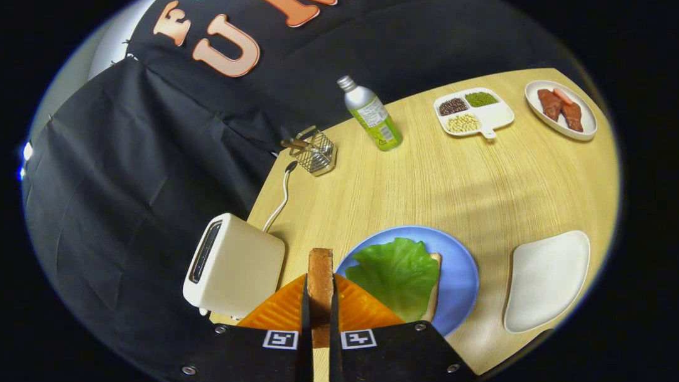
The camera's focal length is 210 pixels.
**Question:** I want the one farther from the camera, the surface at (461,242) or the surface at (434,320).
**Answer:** The surface at (461,242)

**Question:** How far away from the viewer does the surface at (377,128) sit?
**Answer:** Around 15.2 inches

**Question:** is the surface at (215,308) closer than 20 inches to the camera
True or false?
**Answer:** True

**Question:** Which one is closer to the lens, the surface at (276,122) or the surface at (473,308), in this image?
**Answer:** The surface at (473,308)

